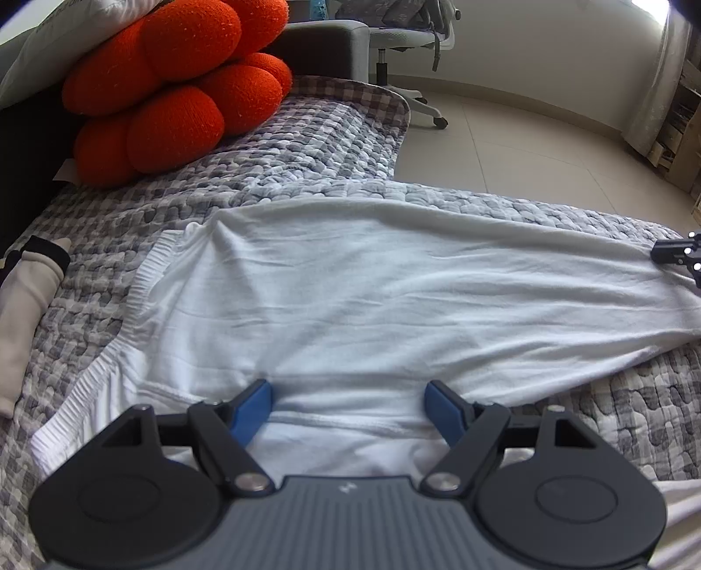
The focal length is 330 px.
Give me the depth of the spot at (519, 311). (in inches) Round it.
7 in
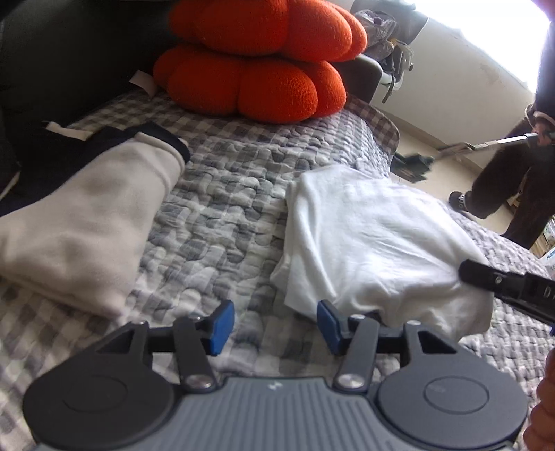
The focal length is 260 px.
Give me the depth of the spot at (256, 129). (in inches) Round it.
14 in
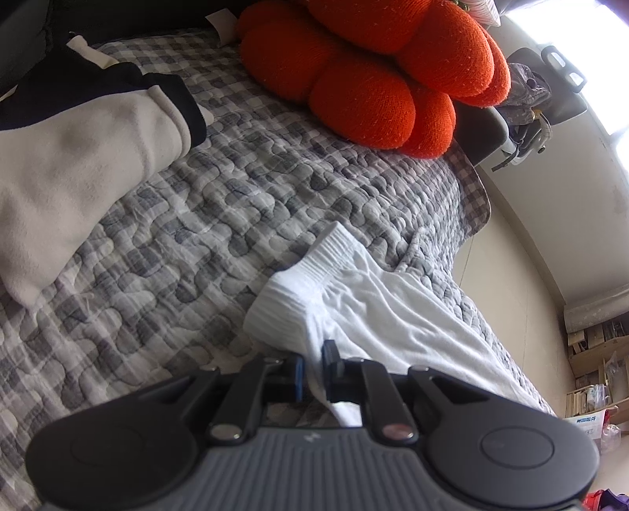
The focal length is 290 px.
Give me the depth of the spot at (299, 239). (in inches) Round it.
9 in
